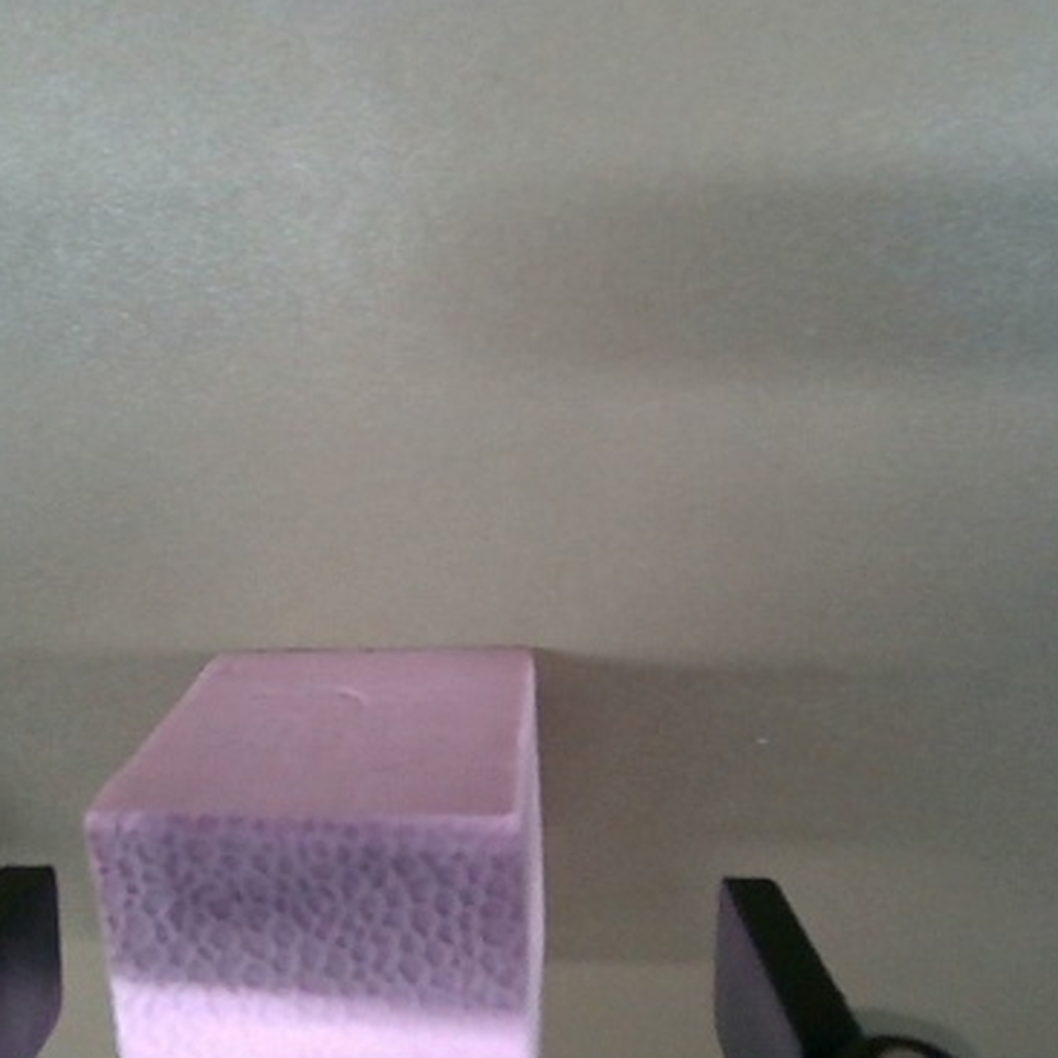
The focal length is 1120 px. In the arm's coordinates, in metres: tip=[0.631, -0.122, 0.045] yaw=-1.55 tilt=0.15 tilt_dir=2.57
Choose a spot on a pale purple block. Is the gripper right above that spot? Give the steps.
Pale purple block: at (319, 842)
Where the gripper would land: (389, 933)
Gap right in the image ≈ -0.007 m
Gap up in the image ≈ 0.020 m
Image right, in the arm's axes = (cos(yaw), sin(yaw)) = (cos(-1.55), sin(-1.55)) = (0.021, -1.000)
Image up, in the arm's axes = (-sin(yaw), cos(yaw)) = (1.000, 0.021)
Move = gap right × image right + gap up × image up = -0.007 × (0.021, -1.000) + 0.020 × (1.000, 0.021) = (0.020, 0.007) m
Goal = tip + move = (0.631, -0.122) + (0.020, 0.007) = (0.651, -0.115) m
Distance to move = √(0.020² + 0.007²) = 0.021 m
Lined up (within 0.02 m)? 0.021 ≥ 0.02, so no
